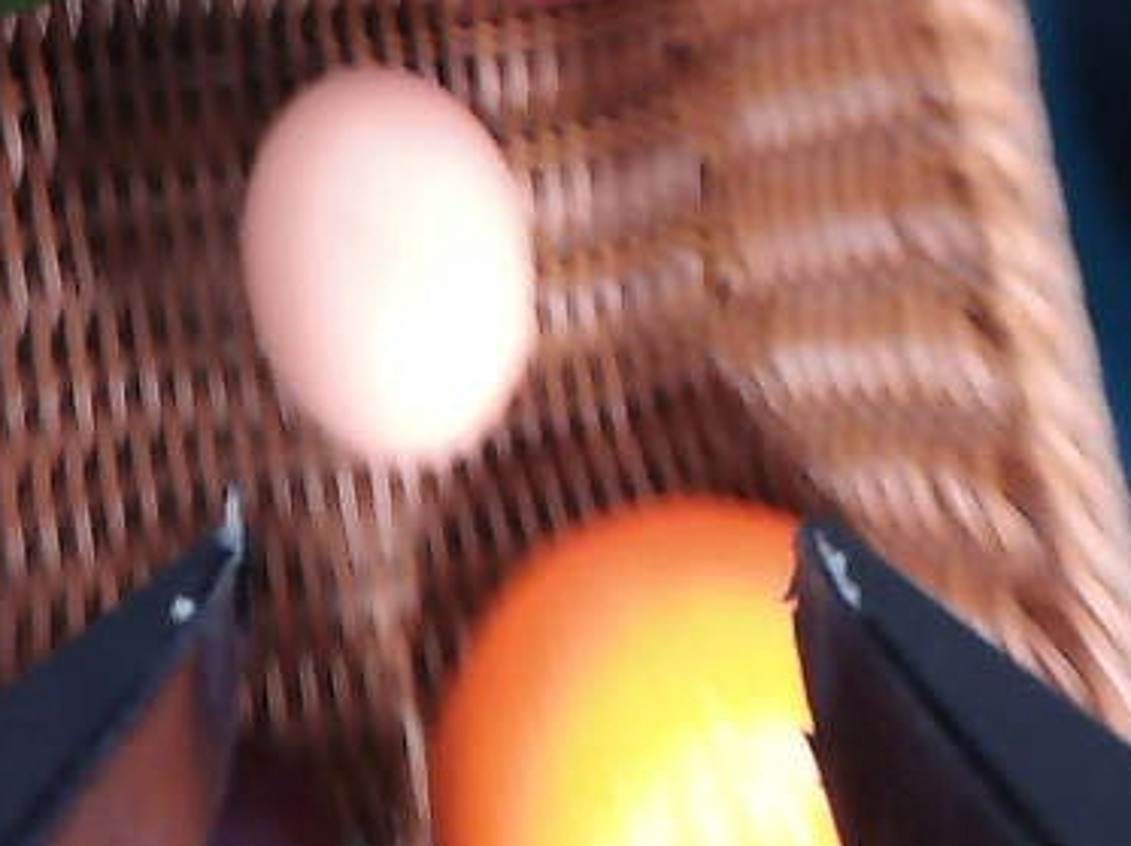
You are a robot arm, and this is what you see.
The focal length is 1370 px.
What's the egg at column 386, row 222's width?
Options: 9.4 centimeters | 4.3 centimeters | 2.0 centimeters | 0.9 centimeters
4.3 centimeters
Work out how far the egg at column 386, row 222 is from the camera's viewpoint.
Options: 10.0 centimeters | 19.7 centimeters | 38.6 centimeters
19.7 centimeters
